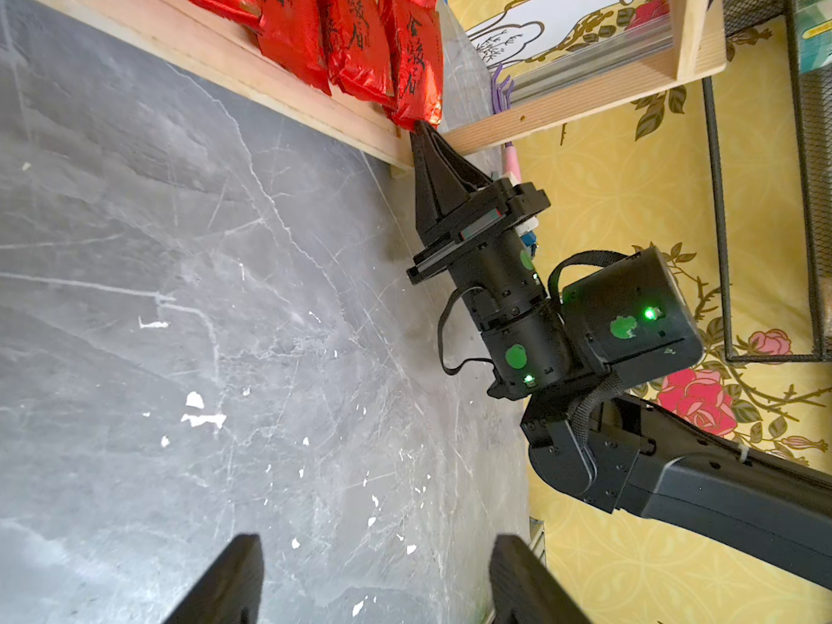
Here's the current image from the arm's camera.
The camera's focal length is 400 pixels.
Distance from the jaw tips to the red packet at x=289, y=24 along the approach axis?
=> About 195 mm, forward only.
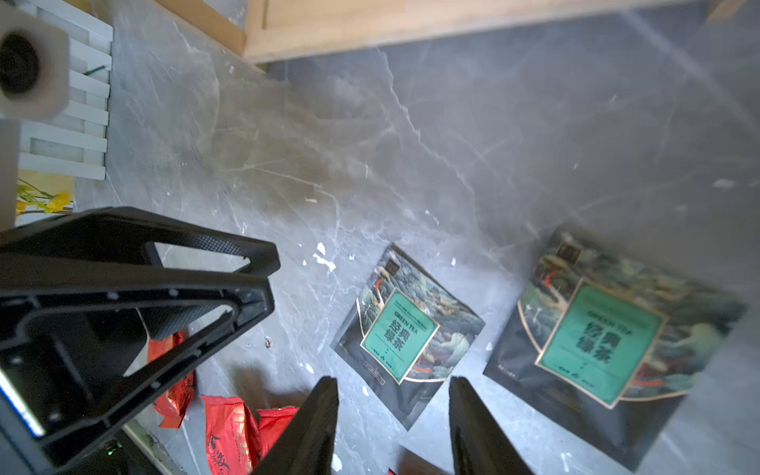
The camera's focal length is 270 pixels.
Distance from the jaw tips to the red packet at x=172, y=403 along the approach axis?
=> About 112 mm, forward only.
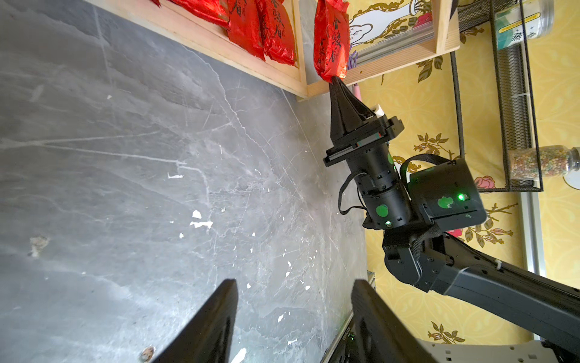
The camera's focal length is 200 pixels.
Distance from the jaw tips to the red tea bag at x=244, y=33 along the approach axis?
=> About 194 mm, forward only.
